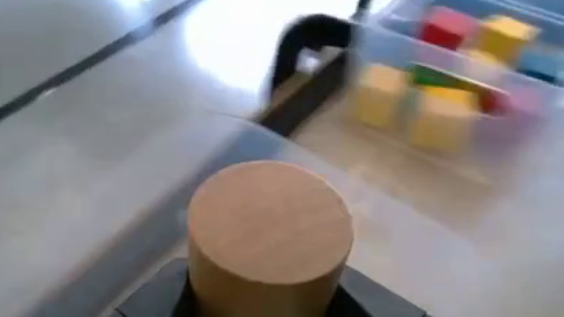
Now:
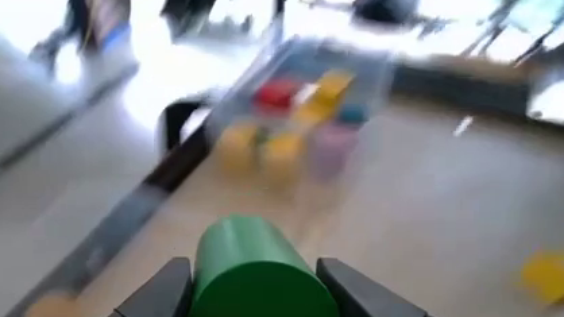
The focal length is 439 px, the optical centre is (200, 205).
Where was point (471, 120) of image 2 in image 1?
out of view
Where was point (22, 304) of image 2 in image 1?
[95, 264]
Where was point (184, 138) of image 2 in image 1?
[307, 70]
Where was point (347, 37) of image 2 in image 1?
out of view
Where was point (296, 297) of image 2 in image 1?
moved
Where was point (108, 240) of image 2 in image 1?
hidden
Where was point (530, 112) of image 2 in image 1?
out of view
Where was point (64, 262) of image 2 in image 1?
[153, 216]
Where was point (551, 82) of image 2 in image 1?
out of view
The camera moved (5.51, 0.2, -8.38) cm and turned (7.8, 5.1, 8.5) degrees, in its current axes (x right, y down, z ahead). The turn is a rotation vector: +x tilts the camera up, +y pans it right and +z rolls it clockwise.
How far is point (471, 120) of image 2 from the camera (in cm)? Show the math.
In image 1: out of view, so can't triangulate
Depth by eye ≈ 47.3 cm
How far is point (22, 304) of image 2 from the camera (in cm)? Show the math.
In image 1: (95, 264)
Lens distortion: small
Corrected for the turn = (95, 264) rotated by (-7.8, -5.1, -8.5) degrees = (64, 347)
Disparity in y = 347 − 304 = 43 px
Pixels from centre = 347 − 205 = 142 px
Depth = (focal length × move down − pixels from centre × move ahead) / disparity = (439 × 0.2 − 142 × (-8.38)) / 43 = (87.8 − (-1189.96)) / 43 = 1277.76 / 43 = 29.7 cm
